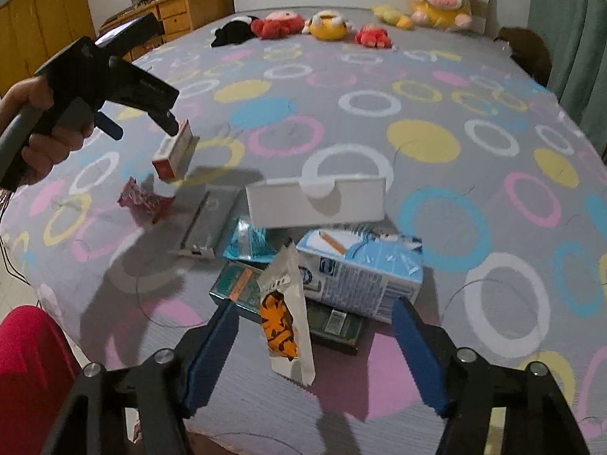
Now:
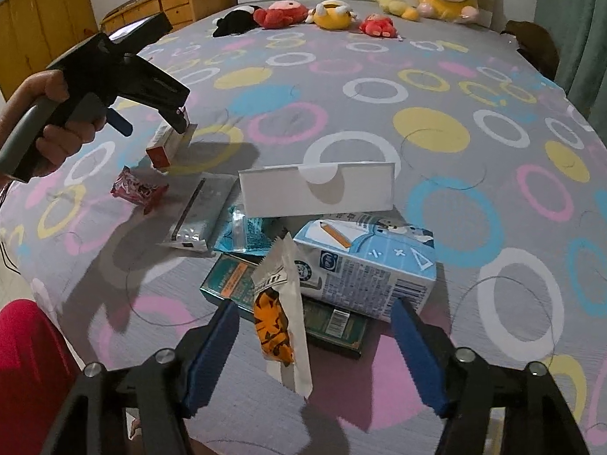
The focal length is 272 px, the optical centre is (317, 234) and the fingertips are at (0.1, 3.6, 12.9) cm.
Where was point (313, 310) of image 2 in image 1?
[314, 310]
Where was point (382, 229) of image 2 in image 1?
[375, 237]
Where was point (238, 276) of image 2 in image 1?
[244, 281]
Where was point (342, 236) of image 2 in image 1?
[338, 244]
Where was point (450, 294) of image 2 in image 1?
[439, 296]
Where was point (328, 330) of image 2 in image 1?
[327, 329]
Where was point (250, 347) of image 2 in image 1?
[254, 345]
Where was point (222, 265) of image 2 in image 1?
[229, 271]
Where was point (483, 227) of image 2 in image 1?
[471, 234]
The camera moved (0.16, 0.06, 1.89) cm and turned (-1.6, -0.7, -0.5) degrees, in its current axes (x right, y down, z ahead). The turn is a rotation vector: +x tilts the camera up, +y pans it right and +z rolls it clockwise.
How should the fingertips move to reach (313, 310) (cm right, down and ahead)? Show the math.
Same point in image 1: (314, 310)
Lens distortion: small
Corrected for the turn = (314, 310) rotated by (1.6, 0.7, 0.5) degrees = (317, 302)
Disparity in y = 302 - 310 = -8 px, too small to triangulate
Estimated depth: about 16.4 cm
Right of the camera = (x - centre x) * depth / focal length = (313 - 317) * 16.4 / 272 = -0.2 cm
Down from the camera = (y - centre y) * depth / focal length = (310 - 234) * 16.4 / 272 = 4.6 cm
Offset = (right, down, depth) - fingertips = (-0.2, 4.6, 16.4) - (0.1, 3.6, 12.9) = (-0.3, 1.0, 3.5) cm
Would the fingertips close on that exact spot? no
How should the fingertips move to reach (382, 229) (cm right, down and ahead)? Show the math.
Same point in image 1: (375, 237)
Lens distortion: small
Corrected for the turn = (375, 237) rotated by (1.6, 0.7, 0.5) degrees = (378, 230)
Disparity in x = 378 - 382 = -4 px, too small to triangulate
Estimated depth: about 16.5 cm
Right of the camera = (x - centre x) * depth / focal length = (382 - 317) * 16.5 / 272 = 3.9 cm
Down from the camera = (y - centre y) * depth / focal length = (229 - 234) * 16.5 / 272 = -0.3 cm
Offset = (right, down, depth) - fingertips = (3.9, -0.3, 16.5) - (0.1, 3.6, 12.9) = (3.8, -3.9, 3.6) cm
Would the fingertips close on that exact spot? no
